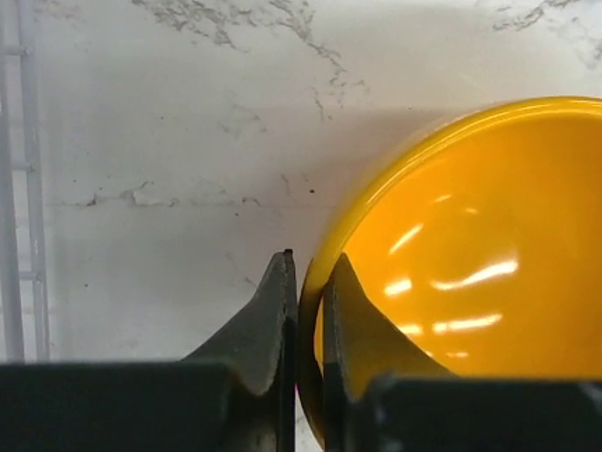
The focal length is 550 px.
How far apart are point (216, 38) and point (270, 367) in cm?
11.0

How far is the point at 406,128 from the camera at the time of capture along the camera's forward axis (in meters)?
0.17

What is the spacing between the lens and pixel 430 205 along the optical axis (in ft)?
0.53

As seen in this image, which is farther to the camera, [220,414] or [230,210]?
[230,210]

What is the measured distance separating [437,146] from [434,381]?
0.264 ft

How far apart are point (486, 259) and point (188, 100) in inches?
4.02

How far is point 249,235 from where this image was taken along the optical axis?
0.18 metres

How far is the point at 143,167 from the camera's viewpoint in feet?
0.55

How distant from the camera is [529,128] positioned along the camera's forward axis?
13.8cm

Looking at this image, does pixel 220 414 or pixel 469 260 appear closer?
pixel 220 414

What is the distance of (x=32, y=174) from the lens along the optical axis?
166 mm

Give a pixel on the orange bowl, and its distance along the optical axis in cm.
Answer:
[536, 263], 16.5 cm

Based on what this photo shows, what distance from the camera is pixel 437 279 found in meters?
0.17

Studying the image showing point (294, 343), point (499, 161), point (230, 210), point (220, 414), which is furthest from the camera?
point (230, 210)

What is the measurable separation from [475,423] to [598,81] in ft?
0.55

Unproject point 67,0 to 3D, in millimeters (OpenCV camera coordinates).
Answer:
(-64, -62, 150)

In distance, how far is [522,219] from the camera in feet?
0.53

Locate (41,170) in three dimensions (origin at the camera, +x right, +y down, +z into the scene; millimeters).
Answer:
(-78, -17, 165)
